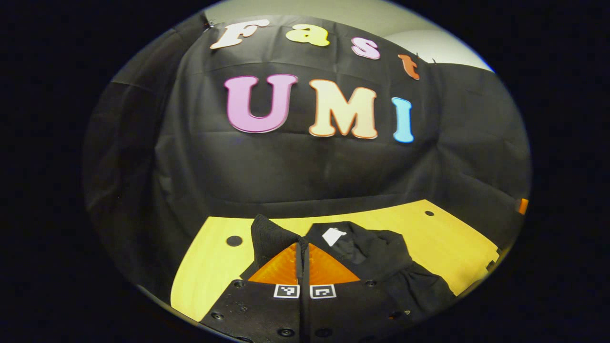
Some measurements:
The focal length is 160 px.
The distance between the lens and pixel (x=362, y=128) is 24.6 inches.
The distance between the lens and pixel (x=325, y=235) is 16.3 inches.
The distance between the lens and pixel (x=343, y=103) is 22.6 inches.
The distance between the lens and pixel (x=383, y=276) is 8.6 inches.
